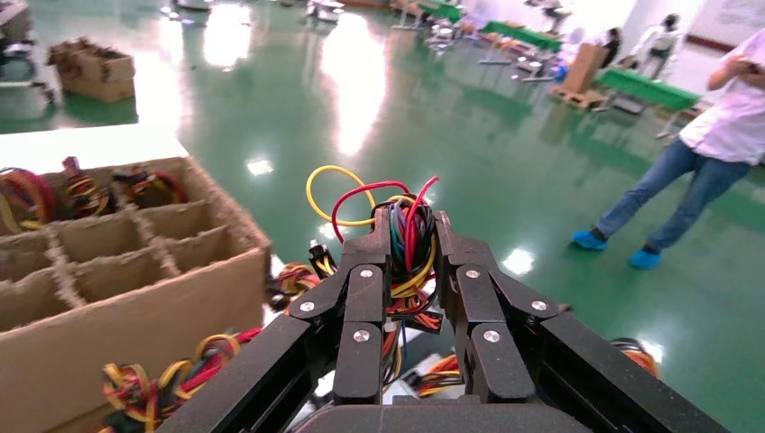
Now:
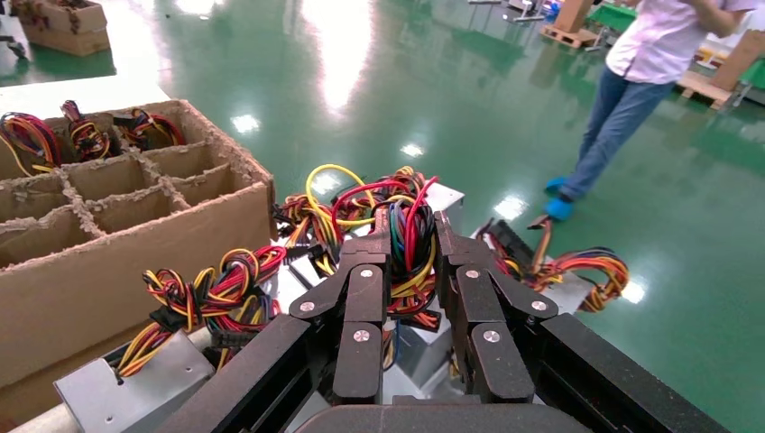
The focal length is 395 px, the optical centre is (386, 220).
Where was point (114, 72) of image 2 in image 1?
[135, 119]
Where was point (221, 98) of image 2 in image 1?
[237, 146]
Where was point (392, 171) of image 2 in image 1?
hidden
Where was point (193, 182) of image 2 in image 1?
[187, 244]
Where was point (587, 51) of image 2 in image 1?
[595, 111]
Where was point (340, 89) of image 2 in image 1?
[353, 141]
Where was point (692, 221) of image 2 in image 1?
[710, 285]
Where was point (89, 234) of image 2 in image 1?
[64, 303]
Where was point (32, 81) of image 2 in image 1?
[59, 125]
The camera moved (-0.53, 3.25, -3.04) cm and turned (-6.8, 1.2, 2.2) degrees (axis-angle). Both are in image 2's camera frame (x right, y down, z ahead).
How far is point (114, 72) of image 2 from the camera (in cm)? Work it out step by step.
Match in image 1: (135, 119)
Lens distortion: small
With the camera's turn undone = (135, 119) rotated by (6.8, -1.2, -2.2) degrees = (109, 76)
Disparity in x = 109 - 114 = -5 px, too small to triangulate
Depth ≈ 262.8 cm
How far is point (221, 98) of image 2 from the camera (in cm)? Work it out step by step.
Match in image 1: (237, 146)
Lens distortion: small
With the camera's turn undone = (237, 146) rotated by (6.8, -1.2, -2.2) degrees = (219, 102)
Disparity in y = 102 - 98 = 4 px, too small to triangulate
Depth ≈ 270.6 cm
